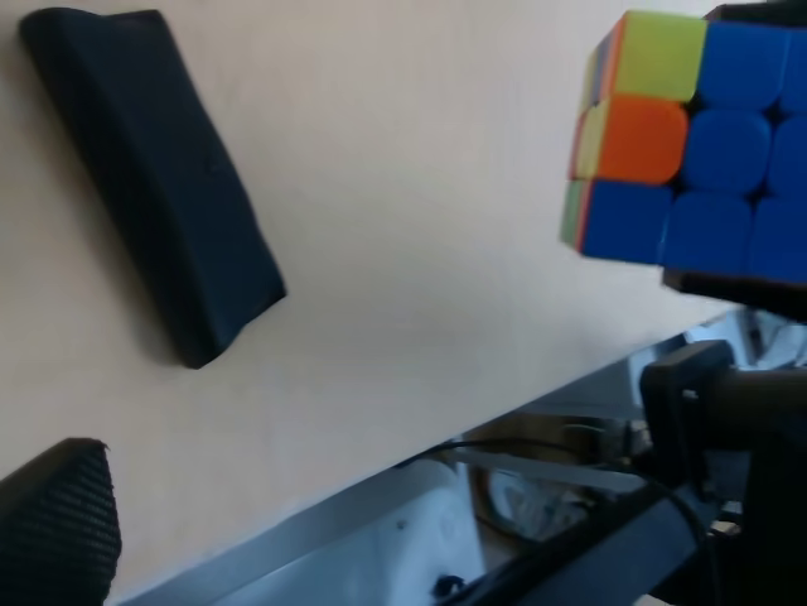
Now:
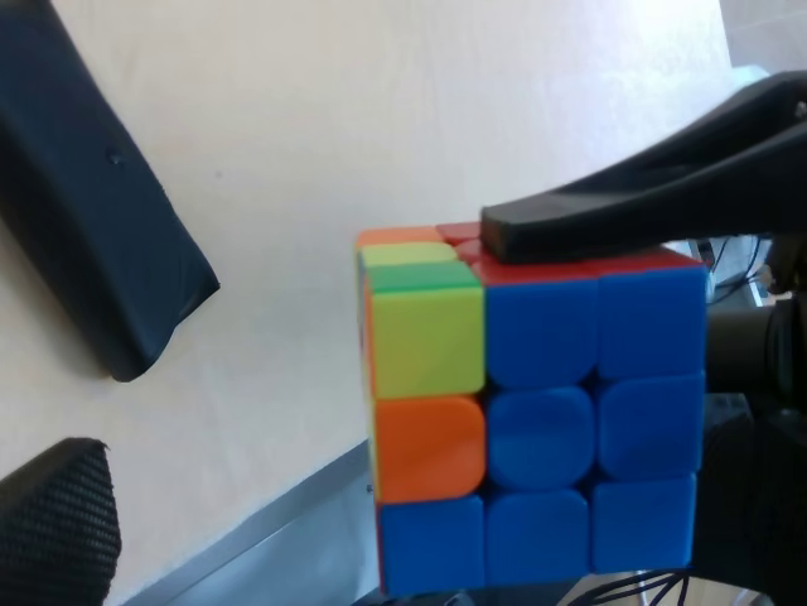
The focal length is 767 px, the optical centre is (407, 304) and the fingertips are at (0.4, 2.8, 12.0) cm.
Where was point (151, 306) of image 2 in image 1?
[228, 300]
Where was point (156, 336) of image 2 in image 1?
[228, 328]
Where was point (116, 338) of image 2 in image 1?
[193, 325]
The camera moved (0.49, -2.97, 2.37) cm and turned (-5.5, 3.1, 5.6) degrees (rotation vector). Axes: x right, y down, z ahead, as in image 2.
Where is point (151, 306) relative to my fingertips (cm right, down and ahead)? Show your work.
Same point in image 1: (228, 300)
Lens distortion: small
Corrected for the turn = (228, 300) rotated by (5.5, -3.1, -5.6) degrees = (180, 246)
Shift in y = 246 - 306 = -60 px
Pixels from centre = 246 - 304 = -58 px
Depth = (focal length * move down - pixels from centre * move ahead) / shift = (767 * (-2.97) - (-58) * 2.37) / (-60) = (-2277.99 - (-137.46)) / (-60) = -2140.53 / (-60) = 35.7 cm
Right of the camera = (x - centre x) * depth / focal length = (151 - 407) * 35.7 / 767 = -11.9 cm
Down from the camera = (y - centre y) * depth / focal length = (306 - 304) * 35.7 / 767 = 0.1 cm
From the fingertips = (right, down, depth) - fingertips = (-11.9, 0.1, 35.7) - (0.4, 2.8, 12.0) = (-12.3, -2.7, 23.7) cm
Is that point where the fingertips would close? no
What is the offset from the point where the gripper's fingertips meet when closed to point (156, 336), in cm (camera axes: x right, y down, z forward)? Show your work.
Same point in image 1: (228, 328)
Lens distortion: small
Corrected for the turn = (228, 328) rotated by (5.5, -3.1, -5.6) degrees = (183, 274)
Shift in y = 274 - 336 = -62 px
Pixels from centre = 274 - 304 = -30 px
Depth = (focal length * move down - pixels from centre * move ahead) / shift = (767 * (-2.97) - (-30) * 2.37) / (-62) = (-2277.99 - (-71.1)) / (-62) = -2206.89 / (-62) = 35.6 cm
Right of the camera: about -11.5 cm
Down from the camera: about 1.5 cm
From the fingertips = (right, down, depth) - fingertips = (-11.5, 1.5, 35.6) - (0.4, 2.8, 12.0) = (-11.9, -1.3, 23.6) cm
Is that point where the fingertips would close? no
